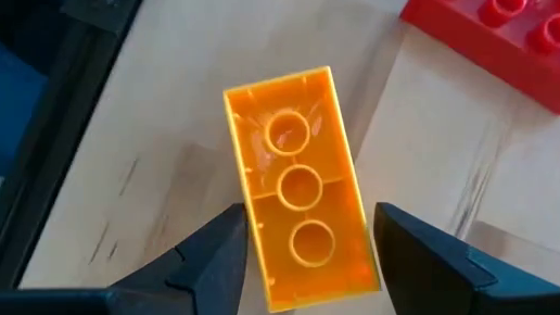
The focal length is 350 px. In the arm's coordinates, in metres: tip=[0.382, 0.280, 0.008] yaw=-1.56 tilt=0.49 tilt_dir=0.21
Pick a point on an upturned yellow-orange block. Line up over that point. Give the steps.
Upturned yellow-orange block: at (300, 188)
Going straight down, the gripper lands at: (314, 216)
Gap right in the image: about -0.004 m
Gap up in the image: about 0.009 m
Image right, in the arm's axes = (cos(yaw), sin(yaw)) = (cos(-1.56), sin(-1.56)) = (0.011, -1.000)
Image up, in the arm's axes = (-sin(yaw), cos(yaw)) = (1.000, 0.011)
Move = gap right * image right + gap up * image up = -0.004 * (0.011, -1.000) + 0.009 * (1.000, 0.011) = (0.009, 0.004) m
Target = tip + move = (0.382, 0.280) + (0.009, 0.004) = (0.391, 0.284) m
Distance to move = sqrt(0.009^2 + 0.004^2) = 0.010 m
Lined up before the move (within 0.02 m)? 0.010 < 0.02, so yes
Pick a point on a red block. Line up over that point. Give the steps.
Red block: at (532, 21)
Going straight down, the gripper lands at: (314, 216)
Gap right in the image: about 0.063 m
Gap up in the image: about 0.056 m
Image right, in the arm's axes = (cos(yaw), sin(yaw)) = (cos(-1.56), sin(-1.56)) = (0.011, -1.000)
Image up, in the arm's axes = (-sin(yaw), cos(yaw)) = (1.000, 0.011)
Move = gap right * image right + gap up * image up = 0.063 * (0.011, -1.000) + 0.056 * (1.000, 0.011) = (0.057, -0.062) m
Target = tip + move = (0.382, 0.280) + (0.057, -0.062) = (0.439, 0.218) m
Distance to move = sqrt(0.057^2 + (-0.062)^2) = 0.084 m
Lined up before the move (within 0.02 m)? 0.084 >= 0.02, so no
